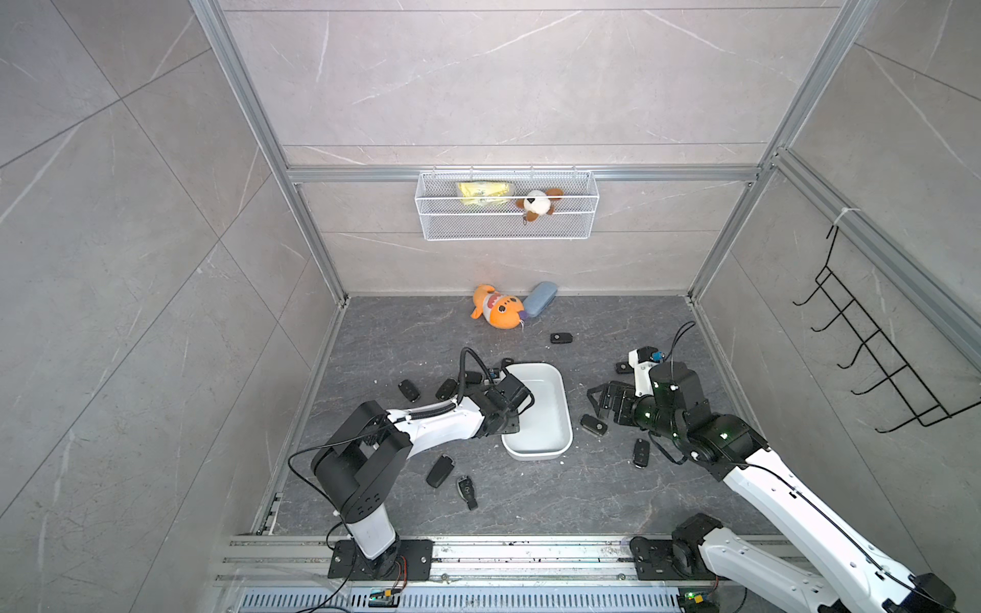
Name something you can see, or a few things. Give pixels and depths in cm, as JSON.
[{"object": "large black key front", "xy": [441, 469], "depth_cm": 86.6}, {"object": "yellow item in basket", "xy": [470, 193], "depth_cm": 85.6}, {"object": "aluminium base rail", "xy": [262, 574], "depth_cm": 75.1}, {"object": "blue grey pouch", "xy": [542, 295], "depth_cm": 119.7}, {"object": "brown white plush dog", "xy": [537, 202], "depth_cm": 87.2}, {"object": "black silver key front", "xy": [466, 489], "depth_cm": 83.1}]
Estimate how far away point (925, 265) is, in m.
0.61
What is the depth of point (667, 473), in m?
0.86
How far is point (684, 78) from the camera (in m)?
0.79
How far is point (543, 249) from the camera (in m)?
1.14
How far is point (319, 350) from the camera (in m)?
1.16
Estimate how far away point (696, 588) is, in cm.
73.4
